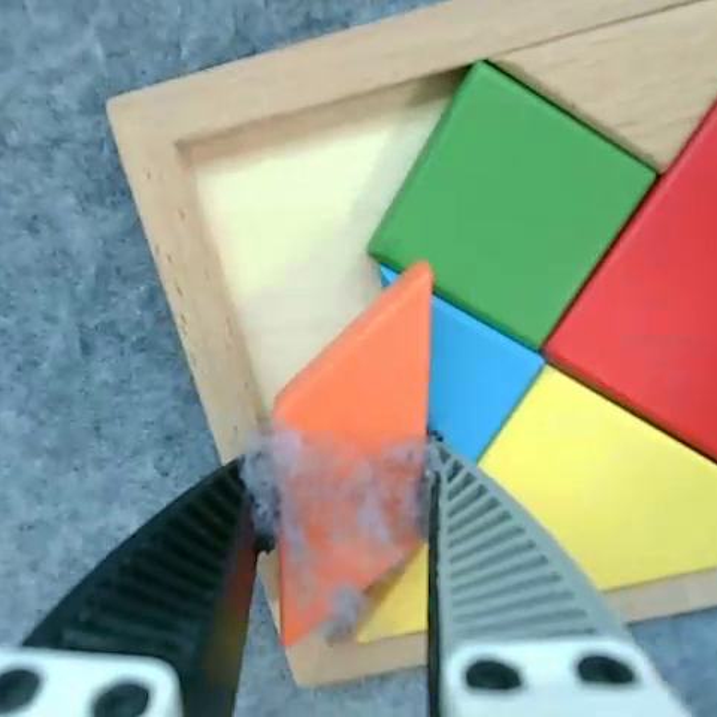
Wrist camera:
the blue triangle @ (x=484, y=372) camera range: 4.9 inches.
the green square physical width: 1.4 inches.
